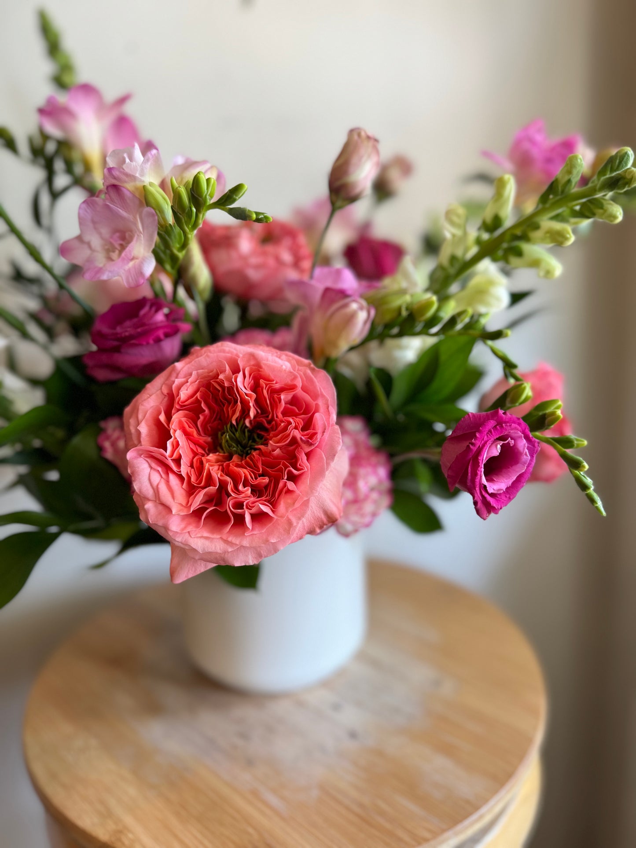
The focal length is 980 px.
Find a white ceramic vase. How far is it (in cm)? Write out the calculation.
Pixel: (281, 616)
Edges: (192, 657), (365, 579)
Span in the image = √((365 − 192)² + (657 − 579)²) = 190 px
True span ≈ 11.0 cm
Distance = focal length × true span ÷ span in the image = 980 × 11.0 ÷ 190 = 56.7 cm
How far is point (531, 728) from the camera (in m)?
0.557
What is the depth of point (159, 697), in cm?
59.4
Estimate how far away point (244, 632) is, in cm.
56.0
